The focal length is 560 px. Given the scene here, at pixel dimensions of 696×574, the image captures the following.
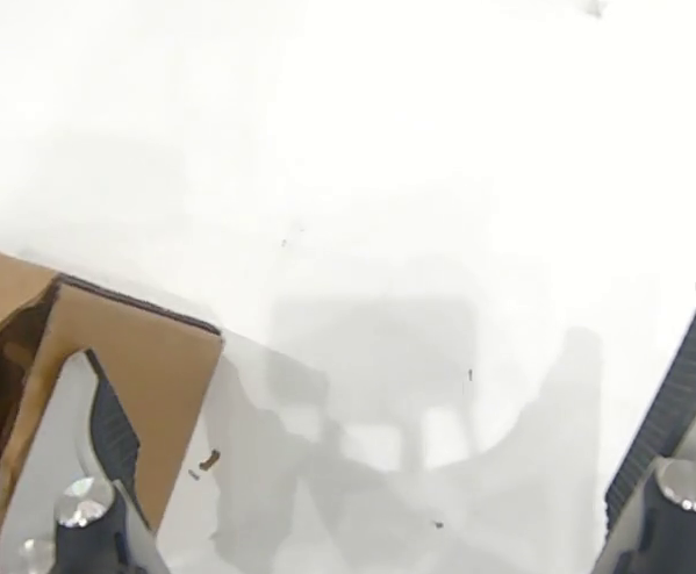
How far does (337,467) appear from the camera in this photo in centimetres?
17.6

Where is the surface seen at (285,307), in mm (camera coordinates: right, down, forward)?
(-19, 6, 191)

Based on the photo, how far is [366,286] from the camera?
0.619ft

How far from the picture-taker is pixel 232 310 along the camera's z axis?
0.635 ft

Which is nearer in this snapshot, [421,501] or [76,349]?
[76,349]

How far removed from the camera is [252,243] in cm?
19.8

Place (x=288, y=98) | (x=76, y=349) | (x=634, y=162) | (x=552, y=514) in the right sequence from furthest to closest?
(x=288, y=98)
(x=634, y=162)
(x=552, y=514)
(x=76, y=349)

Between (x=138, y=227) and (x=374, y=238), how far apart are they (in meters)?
0.087

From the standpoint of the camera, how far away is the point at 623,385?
0.169 meters

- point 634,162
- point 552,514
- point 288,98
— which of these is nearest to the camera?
point 552,514

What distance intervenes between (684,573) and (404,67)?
18.3 cm

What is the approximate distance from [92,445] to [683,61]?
0.705ft

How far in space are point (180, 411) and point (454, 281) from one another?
3.80 inches

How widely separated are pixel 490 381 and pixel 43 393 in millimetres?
126

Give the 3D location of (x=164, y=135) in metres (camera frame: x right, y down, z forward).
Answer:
(-0.067, -0.058, 0.214)

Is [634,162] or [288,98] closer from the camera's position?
[634,162]

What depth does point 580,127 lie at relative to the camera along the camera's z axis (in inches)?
7.52

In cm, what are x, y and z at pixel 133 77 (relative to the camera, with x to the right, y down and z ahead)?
(-8.3, -8.3, 22.3)

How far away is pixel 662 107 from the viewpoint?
18.9 cm

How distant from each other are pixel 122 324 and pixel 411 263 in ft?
0.319

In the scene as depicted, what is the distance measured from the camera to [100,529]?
77 millimetres

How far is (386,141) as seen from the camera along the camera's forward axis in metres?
0.200

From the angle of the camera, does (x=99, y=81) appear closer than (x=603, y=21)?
No
